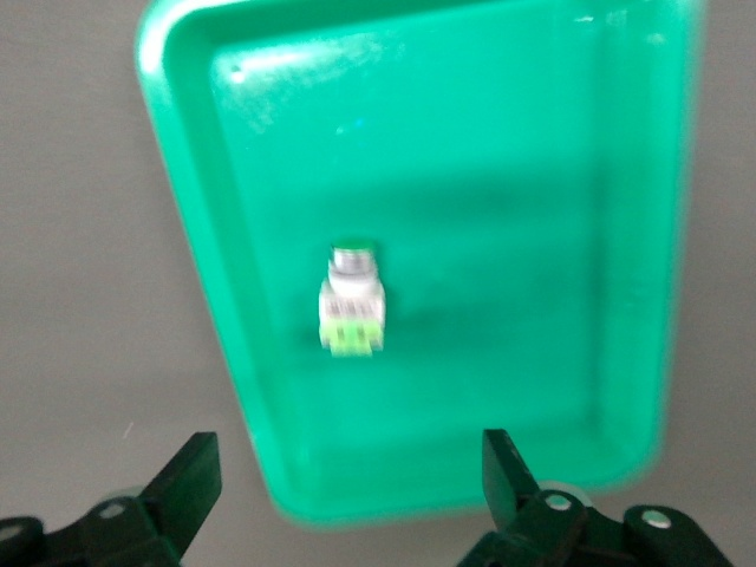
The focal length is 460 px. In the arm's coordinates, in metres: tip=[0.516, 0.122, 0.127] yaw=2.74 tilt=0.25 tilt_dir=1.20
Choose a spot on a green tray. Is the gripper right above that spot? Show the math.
Green tray: at (500, 141)
Where the gripper would land: (361, 334)
Offset right in the picture ~ 0.080 m
Offset up in the picture ~ 0.105 m
Picture right, in the arm's axes = (cos(yaw), sin(yaw)) = (cos(2.74), sin(2.74)) = (-0.920, 0.391)
Picture up, in the arm's axes = (-sin(yaw), cos(yaw)) = (-0.391, -0.920)
Move = offset right * picture right + offset up * picture up = 0.080 * (-0.920, 0.391) + 0.105 * (-0.391, -0.920) = (-0.115, -0.065) m
Target = tip + move = (0.516, 0.122) + (-0.115, -0.065) = (0.401, 0.057) m
Distance to move = sqrt((-0.115)**2 + (-0.065)**2) = 0.132 m
Lined up (within 0.02 m)? 0.132 >= 0.02, so no
